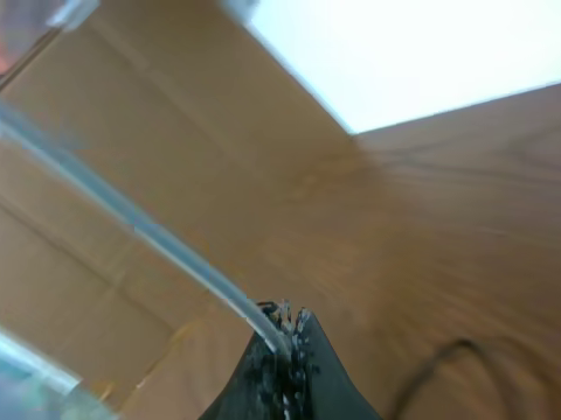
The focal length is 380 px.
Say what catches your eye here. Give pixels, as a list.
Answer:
- white cable (163, 244)

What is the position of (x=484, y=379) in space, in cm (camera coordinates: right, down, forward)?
(13.8, 11.5, 25.4)

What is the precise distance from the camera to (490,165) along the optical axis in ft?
1.358

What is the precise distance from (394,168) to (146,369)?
67.4 centimetres

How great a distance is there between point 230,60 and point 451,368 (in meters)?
0.749

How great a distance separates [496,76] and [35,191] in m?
0.822

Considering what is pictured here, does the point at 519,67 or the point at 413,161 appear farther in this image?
the point at 413,161

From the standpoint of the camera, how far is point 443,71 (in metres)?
0.541

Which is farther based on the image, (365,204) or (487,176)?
(365,204)

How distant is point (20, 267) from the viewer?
753 mm

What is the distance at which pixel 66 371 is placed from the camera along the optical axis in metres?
0.791

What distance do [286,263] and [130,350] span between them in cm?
42.9

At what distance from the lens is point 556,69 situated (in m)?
0.414

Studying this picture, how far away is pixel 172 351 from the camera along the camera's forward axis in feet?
2.628

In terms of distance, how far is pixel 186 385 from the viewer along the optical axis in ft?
2.044

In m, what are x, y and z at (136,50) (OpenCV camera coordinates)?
(-0.299, -0.331, 0.780)

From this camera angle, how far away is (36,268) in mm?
761

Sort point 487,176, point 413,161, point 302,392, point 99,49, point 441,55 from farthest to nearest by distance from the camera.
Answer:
point 99,49 > point 413,161 > point 441,55 > point 487,176 > point 302,392
